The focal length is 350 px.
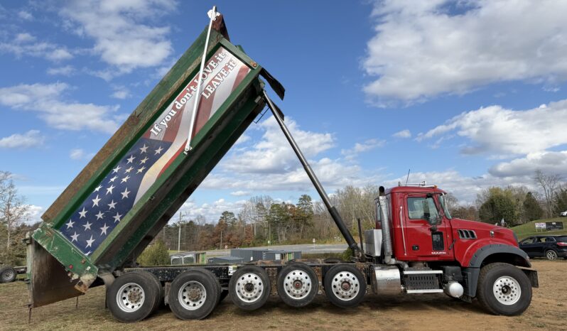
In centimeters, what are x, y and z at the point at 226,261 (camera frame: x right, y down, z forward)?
(-178, 298, 1103)

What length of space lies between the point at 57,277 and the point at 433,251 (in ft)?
24.8

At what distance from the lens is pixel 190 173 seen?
7918mm

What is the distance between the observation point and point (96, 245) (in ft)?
21.4

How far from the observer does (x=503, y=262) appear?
7516 millimetres

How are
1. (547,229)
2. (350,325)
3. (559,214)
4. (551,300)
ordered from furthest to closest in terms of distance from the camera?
(559,214) > (547,229) > (551,300) > (350,325)

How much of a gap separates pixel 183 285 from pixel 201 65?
428 centimetres

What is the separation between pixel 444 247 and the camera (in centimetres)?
730

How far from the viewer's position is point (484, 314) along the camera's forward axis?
278 inches

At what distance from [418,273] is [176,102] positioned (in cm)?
590

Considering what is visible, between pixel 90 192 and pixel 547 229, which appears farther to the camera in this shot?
pixel 547 229

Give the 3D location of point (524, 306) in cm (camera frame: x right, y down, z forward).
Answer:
(467, 274, 687)

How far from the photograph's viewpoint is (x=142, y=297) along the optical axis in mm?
6887

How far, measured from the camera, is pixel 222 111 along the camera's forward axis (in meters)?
6.79

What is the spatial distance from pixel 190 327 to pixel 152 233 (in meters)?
2.86

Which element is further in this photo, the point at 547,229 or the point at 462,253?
the point at 547,229

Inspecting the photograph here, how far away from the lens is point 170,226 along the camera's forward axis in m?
73.2

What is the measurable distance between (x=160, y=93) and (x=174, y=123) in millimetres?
677

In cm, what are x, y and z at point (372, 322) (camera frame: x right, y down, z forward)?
(167, 293, 661)

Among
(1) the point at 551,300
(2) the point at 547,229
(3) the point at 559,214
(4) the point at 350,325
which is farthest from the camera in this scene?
(3) the point at 559,214

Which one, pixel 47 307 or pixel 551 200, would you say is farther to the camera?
pixel 551 200

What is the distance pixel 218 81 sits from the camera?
6.88 m

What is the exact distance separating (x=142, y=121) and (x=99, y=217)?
196 centimetres
